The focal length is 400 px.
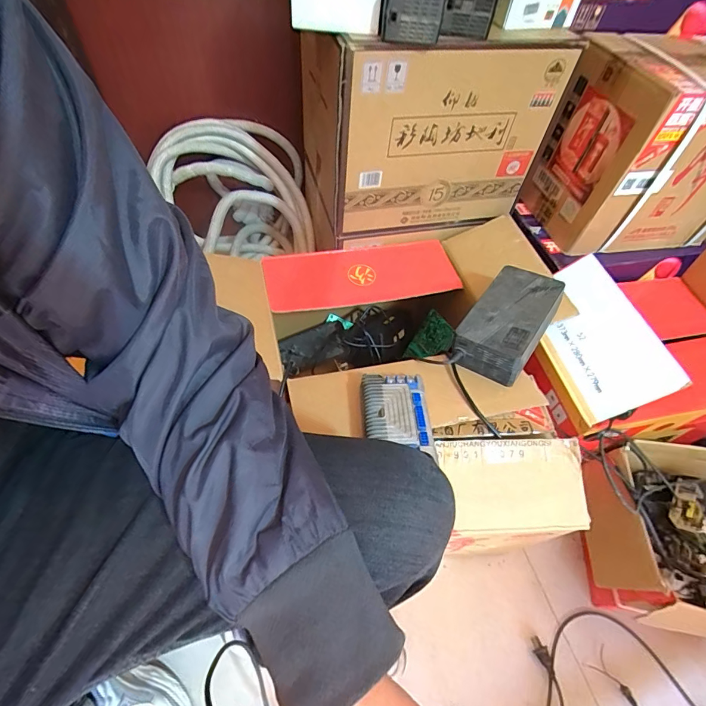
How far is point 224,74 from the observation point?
841mm

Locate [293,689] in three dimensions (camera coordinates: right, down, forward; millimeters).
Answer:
(-33, 182, 217)

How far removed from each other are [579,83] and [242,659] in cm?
109.1

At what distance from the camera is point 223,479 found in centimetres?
25.5

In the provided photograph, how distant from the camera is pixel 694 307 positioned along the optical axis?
77.7cm

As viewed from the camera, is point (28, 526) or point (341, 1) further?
point (341, 1)

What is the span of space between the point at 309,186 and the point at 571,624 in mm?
1012

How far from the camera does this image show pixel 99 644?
282 millimetres

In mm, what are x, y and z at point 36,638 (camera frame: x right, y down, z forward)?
(-222, 200, 280)

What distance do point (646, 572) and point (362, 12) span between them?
854 millimetres

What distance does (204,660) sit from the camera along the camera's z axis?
640 mm

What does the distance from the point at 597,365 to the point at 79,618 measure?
70.2 cm

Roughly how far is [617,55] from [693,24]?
286 millimetres

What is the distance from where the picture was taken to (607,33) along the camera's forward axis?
24.82 inches

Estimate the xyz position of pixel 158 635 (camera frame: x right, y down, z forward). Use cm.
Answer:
(-14.4, 20.8, 29.5)

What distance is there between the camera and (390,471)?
0.310 metres

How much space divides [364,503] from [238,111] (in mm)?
933

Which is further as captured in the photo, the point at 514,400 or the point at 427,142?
the point at 427,142

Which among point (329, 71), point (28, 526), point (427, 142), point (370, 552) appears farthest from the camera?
point (427, 142)

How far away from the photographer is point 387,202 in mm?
741

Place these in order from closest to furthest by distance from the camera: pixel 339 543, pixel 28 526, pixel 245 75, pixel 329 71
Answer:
1. pixel 339 543
2. pixel 28 526
3. pixel 329 71
4. pixel 245 75

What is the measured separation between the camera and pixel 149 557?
0.996 feet

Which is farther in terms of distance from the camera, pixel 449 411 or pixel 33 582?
pixel 449 411
